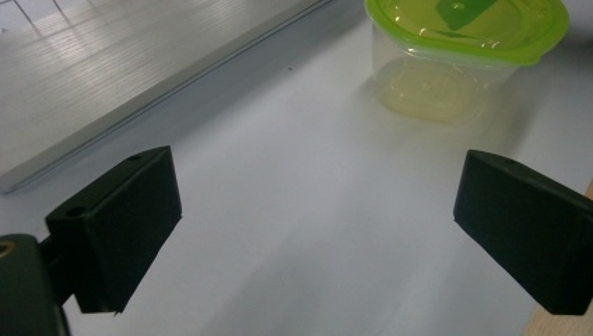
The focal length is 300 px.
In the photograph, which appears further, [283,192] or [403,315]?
[283,192]

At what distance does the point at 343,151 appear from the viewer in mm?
185

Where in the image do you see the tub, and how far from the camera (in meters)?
[462,42], 0.146 meters

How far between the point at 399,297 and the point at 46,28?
0.32 meters

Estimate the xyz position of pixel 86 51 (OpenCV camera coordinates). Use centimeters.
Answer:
(-15.7, -8.7, 22.5)

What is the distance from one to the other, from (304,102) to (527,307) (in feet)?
0.54

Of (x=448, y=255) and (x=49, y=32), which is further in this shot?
(x=49, y=32)

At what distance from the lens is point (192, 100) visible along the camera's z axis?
0.21 m

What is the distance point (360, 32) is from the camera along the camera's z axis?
0.850 ft

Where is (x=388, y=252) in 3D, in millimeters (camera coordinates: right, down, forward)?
(45, 42, 147)

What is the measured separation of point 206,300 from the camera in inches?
5.31

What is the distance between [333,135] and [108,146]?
142 mm

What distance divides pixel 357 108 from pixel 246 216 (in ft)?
0.35

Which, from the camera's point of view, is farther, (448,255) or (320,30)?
(320,30)

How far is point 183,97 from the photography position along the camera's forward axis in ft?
0.70

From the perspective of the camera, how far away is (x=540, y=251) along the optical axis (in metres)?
0.07

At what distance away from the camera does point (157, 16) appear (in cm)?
25.3

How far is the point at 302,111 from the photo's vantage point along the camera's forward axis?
20.5 centimetres
